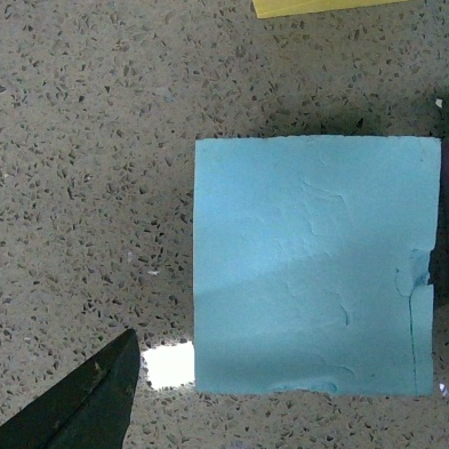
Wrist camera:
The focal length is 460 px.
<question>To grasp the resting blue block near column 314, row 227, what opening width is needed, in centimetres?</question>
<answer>5.1 cm</answer>
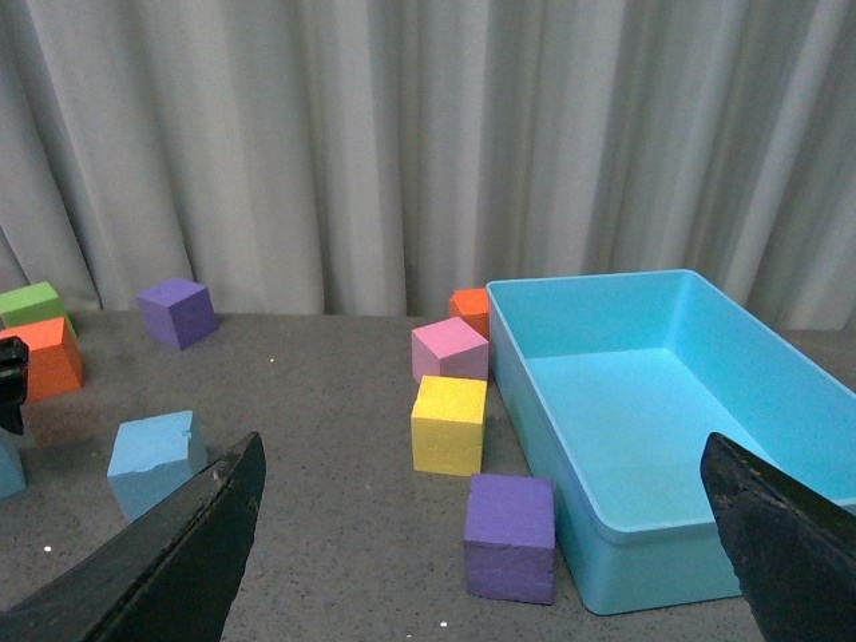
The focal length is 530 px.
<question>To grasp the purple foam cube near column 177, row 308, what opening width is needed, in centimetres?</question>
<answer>8.0 cm</answer>
